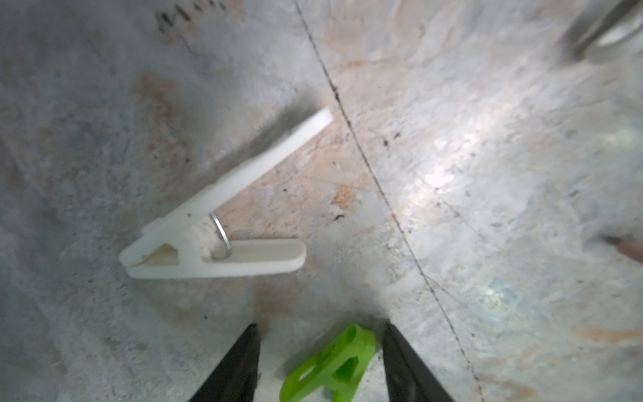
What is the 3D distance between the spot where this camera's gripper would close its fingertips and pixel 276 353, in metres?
0.023

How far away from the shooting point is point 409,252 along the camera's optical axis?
0.271ft

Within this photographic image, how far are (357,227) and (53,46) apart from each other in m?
0.104

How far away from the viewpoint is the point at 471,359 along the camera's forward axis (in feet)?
0.327

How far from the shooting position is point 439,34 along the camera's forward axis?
60 mm

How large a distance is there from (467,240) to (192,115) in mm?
100

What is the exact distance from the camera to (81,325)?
0.100m

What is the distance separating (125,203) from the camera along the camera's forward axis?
0.080 metres

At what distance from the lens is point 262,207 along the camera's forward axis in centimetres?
7.8

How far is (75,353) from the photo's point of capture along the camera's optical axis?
0.349 feet

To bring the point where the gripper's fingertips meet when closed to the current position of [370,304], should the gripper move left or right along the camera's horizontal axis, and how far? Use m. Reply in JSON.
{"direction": "right", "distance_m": 0.021}

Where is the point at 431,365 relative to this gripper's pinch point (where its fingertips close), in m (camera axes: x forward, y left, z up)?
(0.006, -0.052, -0.017)

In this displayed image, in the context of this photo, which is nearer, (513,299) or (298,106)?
(298,106)

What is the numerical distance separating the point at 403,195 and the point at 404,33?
0.043 m

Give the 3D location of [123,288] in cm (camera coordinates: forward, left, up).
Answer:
(9.3, 8.0, -3.2)

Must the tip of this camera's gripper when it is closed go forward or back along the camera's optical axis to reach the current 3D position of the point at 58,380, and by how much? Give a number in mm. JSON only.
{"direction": "forward", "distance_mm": 18}

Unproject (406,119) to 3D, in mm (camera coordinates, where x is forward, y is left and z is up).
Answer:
(67, -27, 24)

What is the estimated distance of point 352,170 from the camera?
0.240 ft

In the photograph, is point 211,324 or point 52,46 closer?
point 52,46

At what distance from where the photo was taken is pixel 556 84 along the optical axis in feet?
0.206

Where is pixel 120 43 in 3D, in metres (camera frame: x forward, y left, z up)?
(0.064, 0.056, 0.043)

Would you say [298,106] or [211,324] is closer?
[298,106]

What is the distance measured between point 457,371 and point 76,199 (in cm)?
16.8

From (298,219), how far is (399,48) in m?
0.057

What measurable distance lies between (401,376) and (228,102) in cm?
9.8
